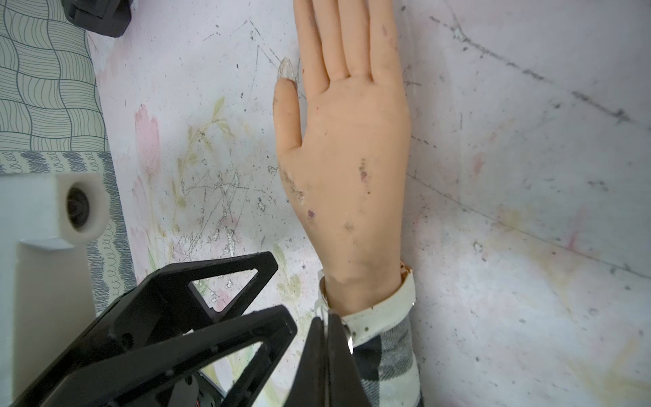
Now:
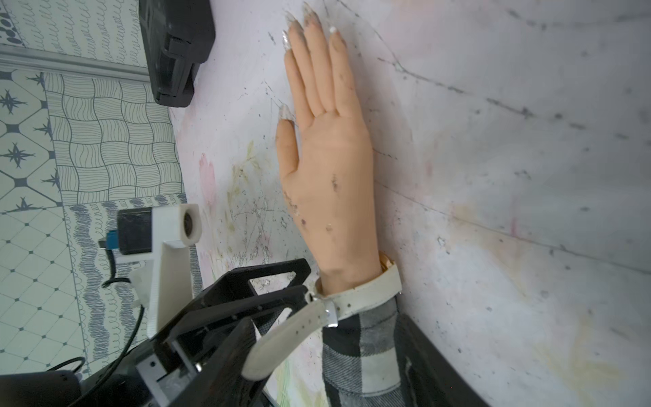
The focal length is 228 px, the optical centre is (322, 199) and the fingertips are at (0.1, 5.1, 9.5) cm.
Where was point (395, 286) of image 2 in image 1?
[412, 296]
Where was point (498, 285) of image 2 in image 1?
[539, 298]
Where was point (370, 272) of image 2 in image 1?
[392, 283]
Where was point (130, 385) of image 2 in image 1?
out of view
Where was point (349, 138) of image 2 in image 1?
[387, 115]
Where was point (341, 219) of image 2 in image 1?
[368, 216]
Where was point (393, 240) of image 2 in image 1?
[413, 240]
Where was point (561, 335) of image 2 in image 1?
[602, 352]
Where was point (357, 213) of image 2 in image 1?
[387, 210]
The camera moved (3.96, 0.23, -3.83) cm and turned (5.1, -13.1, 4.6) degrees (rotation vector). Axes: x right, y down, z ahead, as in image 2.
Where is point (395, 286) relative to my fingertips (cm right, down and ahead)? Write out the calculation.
Match in image 1: (412, 296)
Lens distortion: small
With the camera's turn undone = (412, 296) rotated by (-5.1, 13.1, -4.6) degrees = (496, 325)
Disparity in x = 496 - 395 = 101 px
Pixels from centre = 496 - 322 = 174 px
Depth = (focal length × move right - pixels from centre × move ahead) / disparity = (228 × 3.96 - 174 × (-3.83)) / 101 = (902.88 - (-666.42)) / 101 = 1569.3 / 101 = 15.5 cm
Right of the camera ≈ 5.0 cm
Down from the camera ≈ 5.5 cm
Offset = (right, down, depth) - fingertips = (5.0, 5.5, 15.5) - (0.1, 5.1, 9.5) = (4.9, 0.4, 6.0) cm
Is that point where the fingertips would close? no
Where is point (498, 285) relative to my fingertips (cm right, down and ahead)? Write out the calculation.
Match in image 1: (539, 298)
Lens distortion: small
With the camera's turn undone = (539, 298) rotated by (-5.1, 13.1, -4.6) degrees = (699, 334)
Disparity in x = 699 - 498 = 201 px
Pixels from centre = 699 - 322 = 377 px
Depth = (focal length × move right - pixels from centre × move ahead) / disparity = (228 × 3.96 - 377 × (-3.83)) / 201 = (902.88 - (-1443.91)) / 201 = 2346.79 / 201 = 11.7 cm
Right of the camera ≈ 9.1 cm
Down from the camera ≈ 4.1 cm
Offset = (right, down, depth) - fingertips = (9.1, 4.1, 11.7) - (0.1, 5.1, 9.5) = (9.0, -1.0, 2.2) cm
Is that point where the fingertips would close? no
